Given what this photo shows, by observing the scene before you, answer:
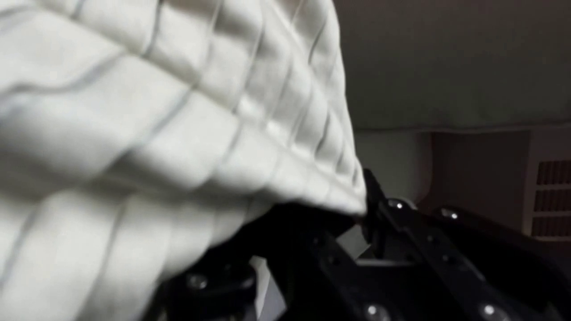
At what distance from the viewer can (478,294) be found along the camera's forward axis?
0.074m

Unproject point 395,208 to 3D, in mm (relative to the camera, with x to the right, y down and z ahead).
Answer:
(41, 19, 126)

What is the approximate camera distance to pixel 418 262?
0.094 m

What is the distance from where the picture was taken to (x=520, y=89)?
0.372m

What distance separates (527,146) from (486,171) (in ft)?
0.245

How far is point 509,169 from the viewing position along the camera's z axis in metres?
0.555

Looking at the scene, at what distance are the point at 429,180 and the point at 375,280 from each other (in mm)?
659

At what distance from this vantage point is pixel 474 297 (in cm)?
7.3

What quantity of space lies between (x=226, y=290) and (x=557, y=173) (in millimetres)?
610

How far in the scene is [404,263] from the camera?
10.0 centimetres

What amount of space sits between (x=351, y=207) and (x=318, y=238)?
2.4 cm

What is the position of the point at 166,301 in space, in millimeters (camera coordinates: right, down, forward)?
(-29, 34, 79)

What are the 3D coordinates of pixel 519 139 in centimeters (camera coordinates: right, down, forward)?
(37.8, -3.4, 53.6)

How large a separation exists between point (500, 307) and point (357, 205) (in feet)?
0.199

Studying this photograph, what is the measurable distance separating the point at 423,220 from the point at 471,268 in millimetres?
31

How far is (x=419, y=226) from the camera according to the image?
0.106m

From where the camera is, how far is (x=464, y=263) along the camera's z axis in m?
0.088

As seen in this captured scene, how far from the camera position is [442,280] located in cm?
8.0
